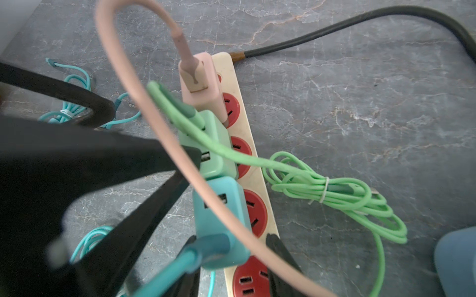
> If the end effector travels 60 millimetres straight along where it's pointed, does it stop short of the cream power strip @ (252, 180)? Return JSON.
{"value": false}
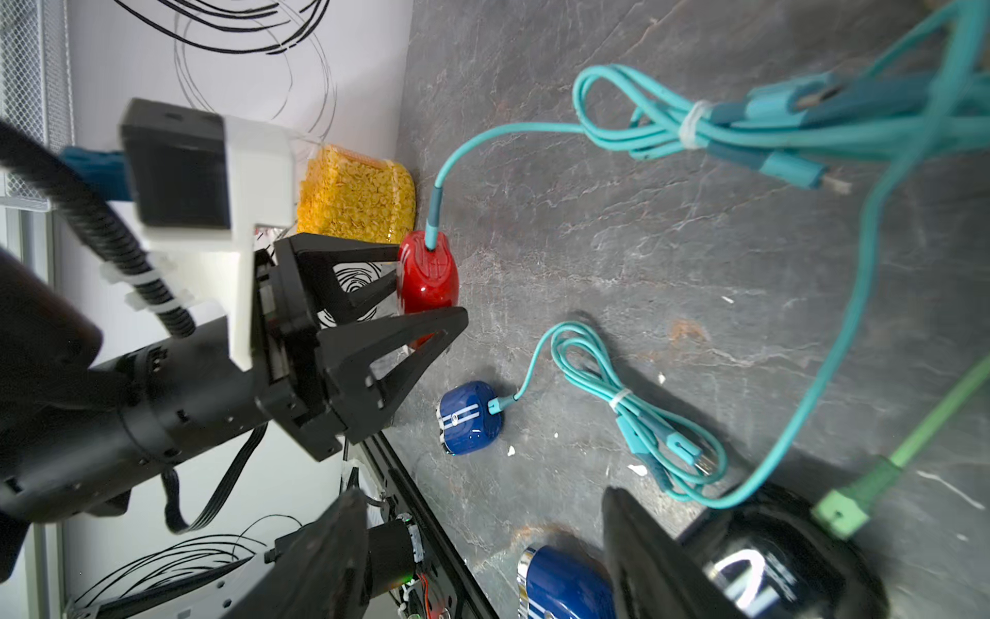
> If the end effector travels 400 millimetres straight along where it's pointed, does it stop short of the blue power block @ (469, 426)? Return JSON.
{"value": false}
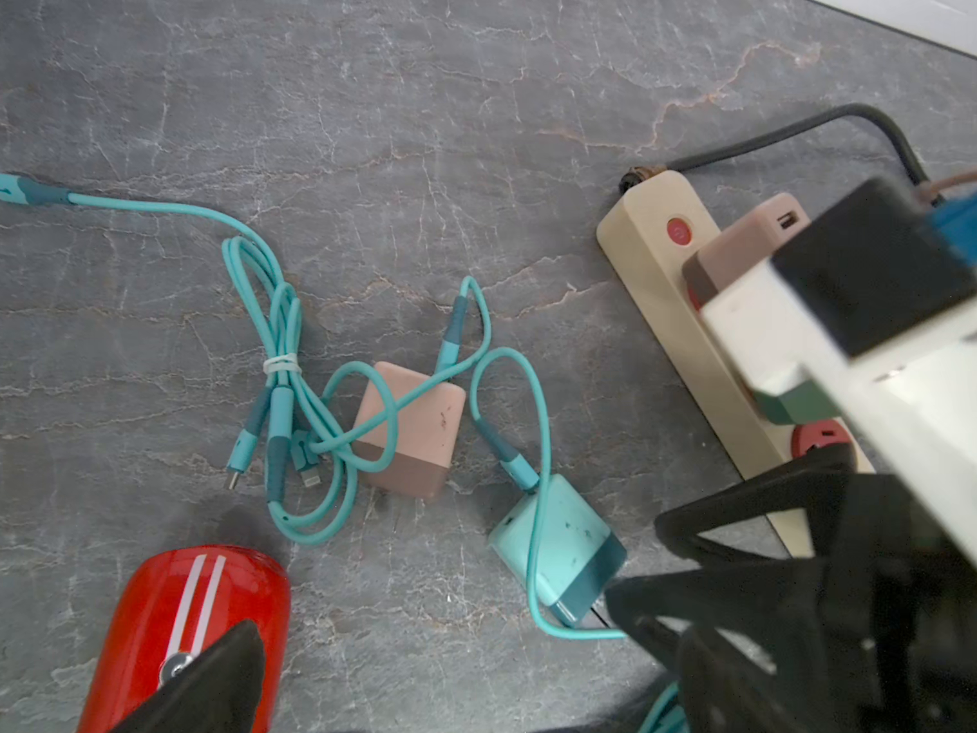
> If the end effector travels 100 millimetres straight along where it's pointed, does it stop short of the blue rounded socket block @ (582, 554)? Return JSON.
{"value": false}
